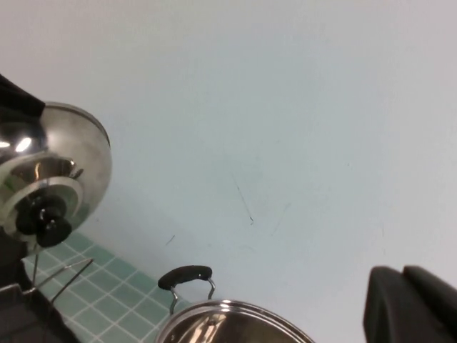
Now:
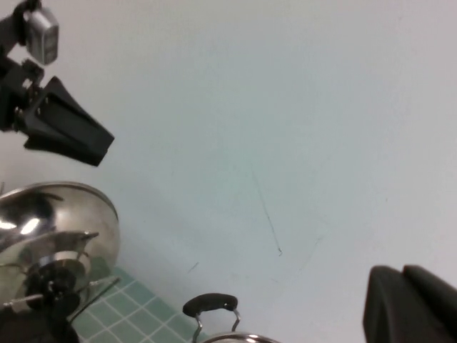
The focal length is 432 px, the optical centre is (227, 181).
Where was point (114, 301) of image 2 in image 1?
[96, 278]
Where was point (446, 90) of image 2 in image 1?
[398, 54]
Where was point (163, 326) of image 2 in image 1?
[145, 297]
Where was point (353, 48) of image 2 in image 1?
[307, 17]
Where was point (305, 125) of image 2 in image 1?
[267, 96]
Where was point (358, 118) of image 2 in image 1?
[316, 87]
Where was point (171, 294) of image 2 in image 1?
[151, 266]
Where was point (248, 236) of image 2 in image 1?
[220, 207]
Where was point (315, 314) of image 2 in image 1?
[288, 275]
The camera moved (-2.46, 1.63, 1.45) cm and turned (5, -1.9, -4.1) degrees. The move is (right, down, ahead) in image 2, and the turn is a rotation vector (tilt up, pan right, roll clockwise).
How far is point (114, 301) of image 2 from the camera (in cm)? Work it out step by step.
Match in image 1: (96, 278)
Lens distortion: small
Corrected for the turn = (96, 278) rotated by (-5, 1.9, 4.1) degrees = (101, 308)
Parallax in x = 101 - 114 = -13 px
Pixels from centre = 101 - 227 = -126 px
Depth = (focal length · move right - pixels from centre · move ahead) / parallax = (432 · (-2.46) - (-126) · 1.45) / (-13) = (-1062.72 - (-182.7)) / (-13) = -880.02 / (-13) = 67.7 cm
